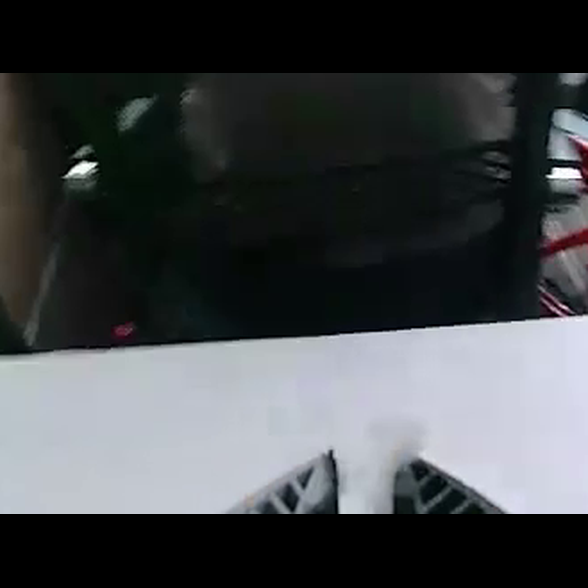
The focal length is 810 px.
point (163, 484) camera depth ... 407 millimeters
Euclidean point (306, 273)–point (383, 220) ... 98 millimeters
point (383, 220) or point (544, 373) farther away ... Point (383, 220)
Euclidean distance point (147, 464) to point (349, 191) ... 403 millimeters
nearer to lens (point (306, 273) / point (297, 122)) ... Point (297, 122)
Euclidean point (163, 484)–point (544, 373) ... 215 millimeters
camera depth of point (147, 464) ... 418 millimeters
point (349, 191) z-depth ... 755 millimeters
